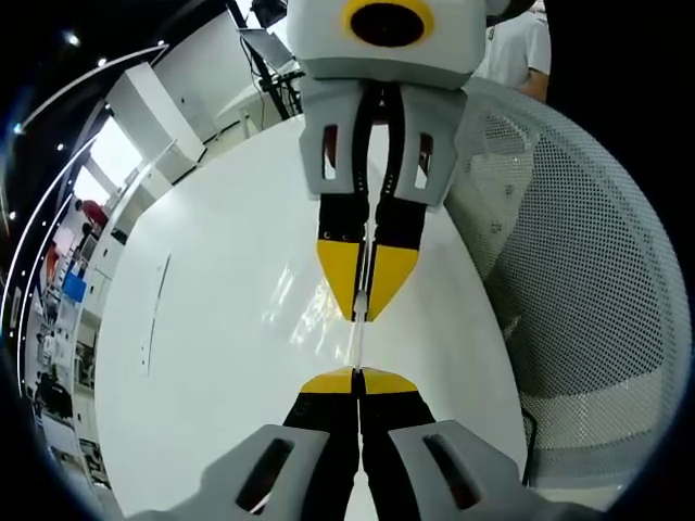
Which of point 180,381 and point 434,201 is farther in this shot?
point 180,381

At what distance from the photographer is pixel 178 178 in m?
2.92

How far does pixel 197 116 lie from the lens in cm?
301.7

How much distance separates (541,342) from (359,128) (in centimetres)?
24.4

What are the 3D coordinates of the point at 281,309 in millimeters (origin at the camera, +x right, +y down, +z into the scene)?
(-88, 61, 270)

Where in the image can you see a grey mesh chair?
(586, 282)

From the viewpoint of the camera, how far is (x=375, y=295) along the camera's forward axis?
13.7 centimetres

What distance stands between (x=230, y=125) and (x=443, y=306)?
194.61 inches

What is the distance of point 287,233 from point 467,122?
0.974ft

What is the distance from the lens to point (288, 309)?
0.878 feet

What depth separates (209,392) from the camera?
23.2cm

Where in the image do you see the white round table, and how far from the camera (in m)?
[217,358], 0.256 m

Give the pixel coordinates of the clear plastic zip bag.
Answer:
(359,342)

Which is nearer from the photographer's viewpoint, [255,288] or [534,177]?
[534,177]

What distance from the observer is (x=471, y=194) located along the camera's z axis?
24.7 centimetres

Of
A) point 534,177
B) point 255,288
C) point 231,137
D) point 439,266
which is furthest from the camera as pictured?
point 231,137

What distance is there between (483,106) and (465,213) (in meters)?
0.14

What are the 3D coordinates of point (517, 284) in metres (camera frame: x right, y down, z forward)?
(0.176, 0.026, 0.198)

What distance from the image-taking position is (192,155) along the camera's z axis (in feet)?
9.75

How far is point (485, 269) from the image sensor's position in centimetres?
24.2
